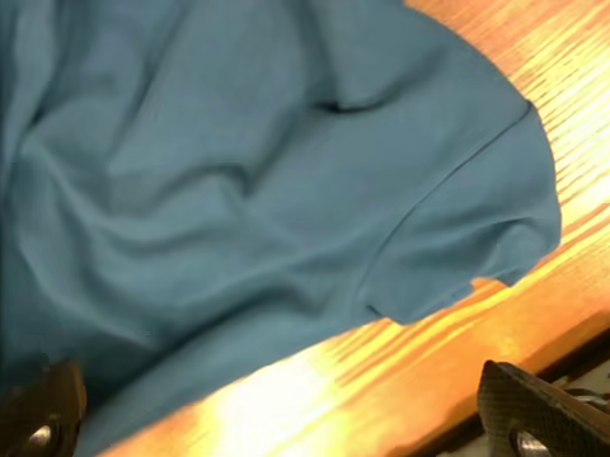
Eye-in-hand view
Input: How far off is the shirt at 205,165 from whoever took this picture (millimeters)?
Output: 287
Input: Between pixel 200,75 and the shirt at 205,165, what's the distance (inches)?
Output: 2.4
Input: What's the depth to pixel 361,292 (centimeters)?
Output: 31.8
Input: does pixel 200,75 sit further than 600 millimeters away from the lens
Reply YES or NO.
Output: NO
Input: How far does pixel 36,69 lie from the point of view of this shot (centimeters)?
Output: 26.3
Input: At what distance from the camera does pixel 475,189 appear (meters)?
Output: 0.275
